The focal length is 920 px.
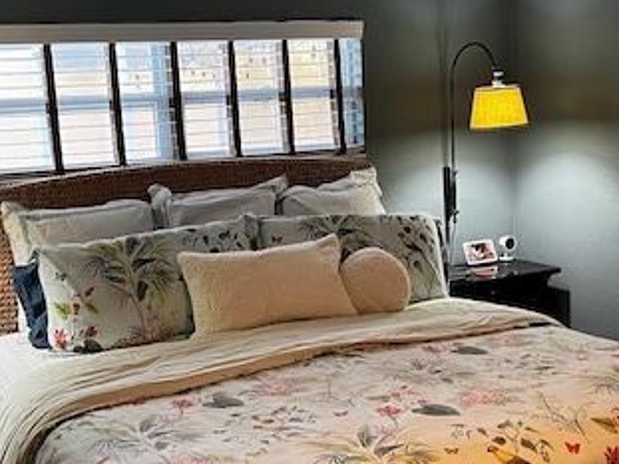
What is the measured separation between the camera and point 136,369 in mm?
2784

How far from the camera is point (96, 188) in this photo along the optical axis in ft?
12.5

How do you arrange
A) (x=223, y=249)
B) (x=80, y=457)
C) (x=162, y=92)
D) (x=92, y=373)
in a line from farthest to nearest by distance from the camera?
(x=162, y=92) > (x=223, y=249) > (x=92, y=373) > (x=80, y=457)

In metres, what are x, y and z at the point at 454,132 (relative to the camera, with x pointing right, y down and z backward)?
(0.73, -0.50, -4.66)

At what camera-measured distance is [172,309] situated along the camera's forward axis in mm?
3197

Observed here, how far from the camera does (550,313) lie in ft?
14.8

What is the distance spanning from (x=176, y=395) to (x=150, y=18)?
1.94 m

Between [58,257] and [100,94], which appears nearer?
[58,257]

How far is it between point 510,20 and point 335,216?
1.75 metres

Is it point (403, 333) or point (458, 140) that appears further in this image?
point (458, 140)

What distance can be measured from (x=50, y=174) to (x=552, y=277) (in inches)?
96.3

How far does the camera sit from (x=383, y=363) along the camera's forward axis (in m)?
2.77

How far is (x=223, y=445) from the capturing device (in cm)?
218

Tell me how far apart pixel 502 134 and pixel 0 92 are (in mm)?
2495

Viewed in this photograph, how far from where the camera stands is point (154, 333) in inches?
125

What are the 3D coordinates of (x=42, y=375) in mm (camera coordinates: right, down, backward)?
(-826, 443, -2844)

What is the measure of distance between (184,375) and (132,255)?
2.37ft

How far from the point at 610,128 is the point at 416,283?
51.6 inches

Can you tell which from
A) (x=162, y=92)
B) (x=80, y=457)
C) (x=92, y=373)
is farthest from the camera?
(x=162, y=92)

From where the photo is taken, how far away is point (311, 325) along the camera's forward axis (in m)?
3.13

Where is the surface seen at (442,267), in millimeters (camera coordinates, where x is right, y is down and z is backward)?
(540, 145, -3746)

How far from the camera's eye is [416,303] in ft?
11.6

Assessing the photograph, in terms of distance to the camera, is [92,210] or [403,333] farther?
[92,210]
